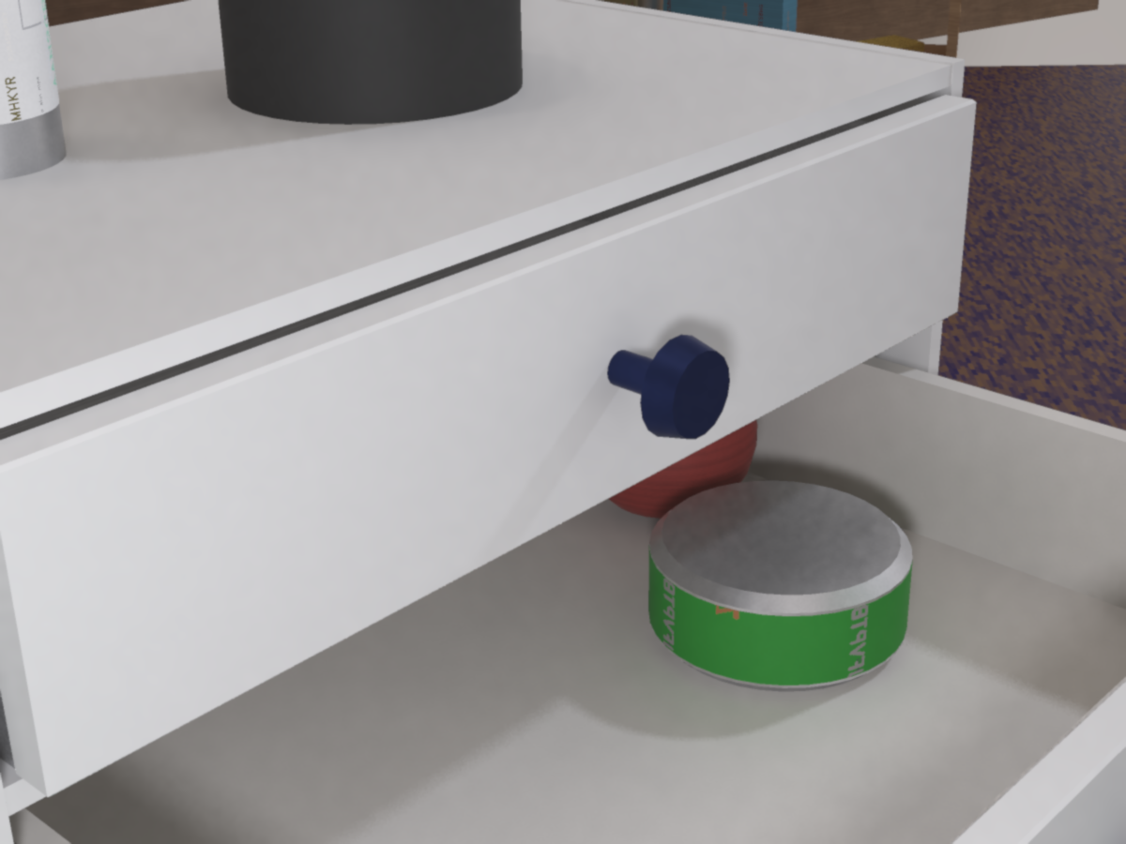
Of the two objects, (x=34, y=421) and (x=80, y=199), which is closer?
(x=80, y=199)

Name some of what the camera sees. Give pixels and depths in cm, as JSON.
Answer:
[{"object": "can", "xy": [779, 585], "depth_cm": 51.9}]

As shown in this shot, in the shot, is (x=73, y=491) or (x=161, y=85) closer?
(x=73, y=491)

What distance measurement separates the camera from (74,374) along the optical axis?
33.8 centimetres

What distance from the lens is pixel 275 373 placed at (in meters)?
0.36

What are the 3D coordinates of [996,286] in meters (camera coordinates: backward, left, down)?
(-3.472, -0.891, -0.279)

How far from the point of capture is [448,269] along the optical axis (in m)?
0.63

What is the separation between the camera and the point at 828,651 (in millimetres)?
519

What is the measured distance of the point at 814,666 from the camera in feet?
1.71

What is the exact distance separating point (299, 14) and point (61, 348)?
0.18 metres

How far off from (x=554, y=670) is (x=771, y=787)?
0.09 m

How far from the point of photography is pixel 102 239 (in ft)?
1.35

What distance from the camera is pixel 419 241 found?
1.330 feet

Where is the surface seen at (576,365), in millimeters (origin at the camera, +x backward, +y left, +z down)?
(-438, -4, -15)

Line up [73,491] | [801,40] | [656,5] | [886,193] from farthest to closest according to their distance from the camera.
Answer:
[656,5]
[801,40]
[886,193]
[73,491]

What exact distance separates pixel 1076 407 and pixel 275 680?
2585 mm

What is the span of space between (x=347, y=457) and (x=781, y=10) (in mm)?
1764

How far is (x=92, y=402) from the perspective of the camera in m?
0.53
